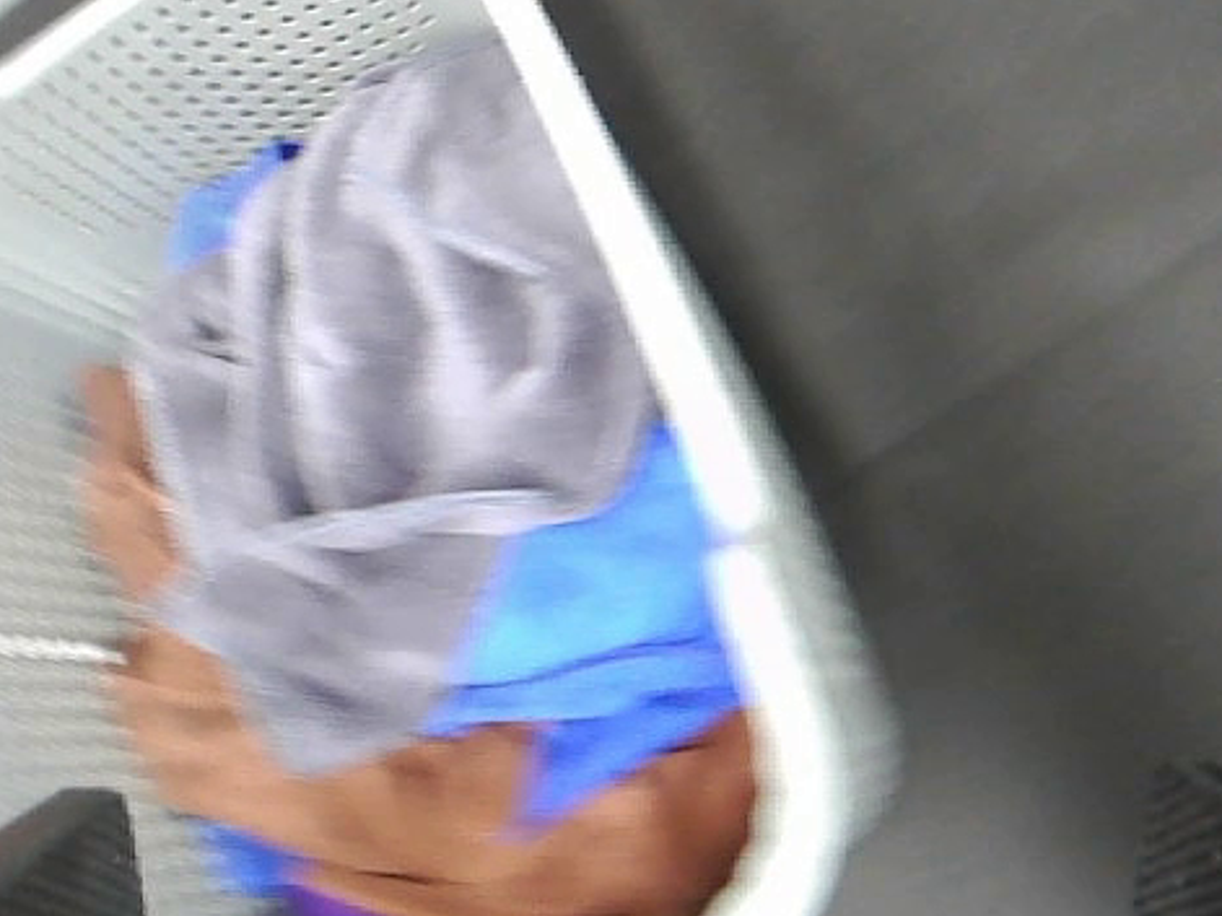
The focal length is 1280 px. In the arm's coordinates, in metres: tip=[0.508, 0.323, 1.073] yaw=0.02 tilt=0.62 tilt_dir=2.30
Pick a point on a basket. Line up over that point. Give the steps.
Basket: pixel (805, 717)
Where the gripper would land: (1038, 719)
Gap right in the image ≈ -0.024 m
Gap up in the image ≈ 0.007 m
Image right, in the arm's axes = (cos(yaw), sin(yaw)) = (cos(0.02), sin(0.02)) = (1.000, 0.020)
Image up, in the arm's axes = (-sin(yaw), cos(yaw)) = (-0.020, 1.000)
Move = gap right * image right + gap up * image up = -0.024 * (1.000, 0.020) + 0.007 * (-0.020, 1.000) = (-0.024, 0.007) m
Goal = tip + move = (0.508, 0.323) + (-0.024, 0.007) = (0.484, 0.330) m
Length of the move = sqrt((-0.024)^2 + 0.007^2) = 0.025 m
Lined up before moving (within 0.02 m)? 0.025 >= 0.02, so no
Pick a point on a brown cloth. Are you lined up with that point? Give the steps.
Brown cloth: pixel (483, 849)
Where the gripper would land: (1038, 719)
Gap right in the image ≈ -0.164 m
Gap up in the image ≈ -0.045 m
Image right, in the arm's axes = (cos(yaw), sin(yaw)) = (cos(0.02), sin(0.02)) = (1.000, 0.020)
Image up, in the arm's axes = (-sin(yaw), cos(yaw)) = (-0.020, 1.000)
Move = gap right * image right + gap up * image up = -0.164 * (1.000, 0.020) + (-0.045) * (-0.020, 1.000) = (-0.163, -0.048) m
Goal = tip + move = (0.508, 0.323) + (-0.163, -0.048) = (0.345, 0.275) m
Length of the move = sqrt((-0.163)^2 + (-0.048)^2) = 0.170 m
Lined up (within 0.02 m)? 0.170 >= 0.02, so no
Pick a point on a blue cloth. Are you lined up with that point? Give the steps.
Blue cloth: pixel (598, 600)
Where the gripper would land: (1038, 719)
Gap right in the image ≈ -0.134 m
Gap up in the image ≈ 0.037 m
Image right, in the arm's axes = (cos(yaw), sin(yaw)) = (cos(0.02), sin(0.02)) = (1.000, 0.020)
Image up, in the arm's axes = (-sin(yaw), cos(yaw)) = (-0.020, 1.000)
Move = gap right * image right + gap up * image up = -0.134 * (1.000, 0.020) + 0.037 * (-0.020, 1.000) = (-0.135, 0.034) m
Goal = tip + move = (0.508, 0.323) + (-0.135, 0.034) = (0.373, 0.357) m
Length of the move = sqrt((-0.135)^2 + 0.034^2) = 0.139 m
Lined up (within 0.02 m)? 0.139 >= 0.02, so no
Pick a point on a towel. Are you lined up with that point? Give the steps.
Towel: pixel (364, 406)
Where the gripper would land: (1038, 719)
Gap right in the image ≈ -0.216 m
Gap up in the image ≈ 0.104 m
Image right, in the arm's axes = (cos(yaw), sin(yaw)) = (cos(0.02), sin(0.02)) = (1.000, 0.020)
Image up, in the arm's axes = (-sin(yaw), cos(yaw)) = (-0.020, 1.000)
Move = gap right * image right + gap up * image up = -0.216 * (1.000, 0.020) + 0.104 * (-0.020, 1.000) = (-0.218, 0.100) m
Goal = tip + move = (0.508, 0.323) + (-0.218, 0.100) = (0.290, 0.423) m
Length of the move = sqrt((-0.218)^2 + 0.100^2) = 0.240 m
Lined up (within 0.02 m)? 0.240 >= 0.02, so no
